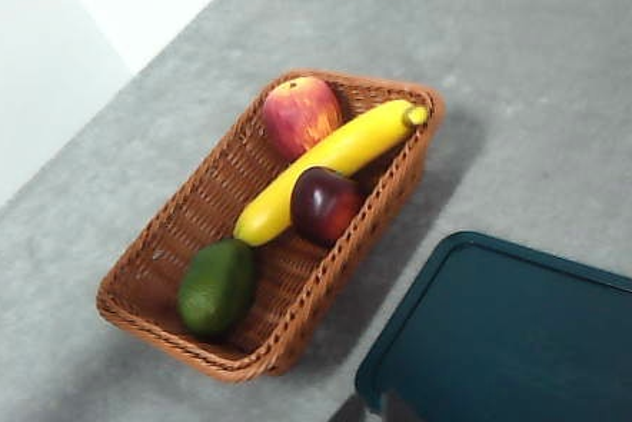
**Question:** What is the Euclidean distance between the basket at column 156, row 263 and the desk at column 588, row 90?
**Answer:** I'd say 16.0in.

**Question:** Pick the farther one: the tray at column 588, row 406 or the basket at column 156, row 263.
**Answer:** Farther: the basket

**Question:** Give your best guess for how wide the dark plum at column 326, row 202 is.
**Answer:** Around 2.1in, I'd say.

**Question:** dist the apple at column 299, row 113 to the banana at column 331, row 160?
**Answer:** 2.5in

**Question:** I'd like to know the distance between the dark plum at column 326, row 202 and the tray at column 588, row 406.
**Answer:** Just about 9.2in.

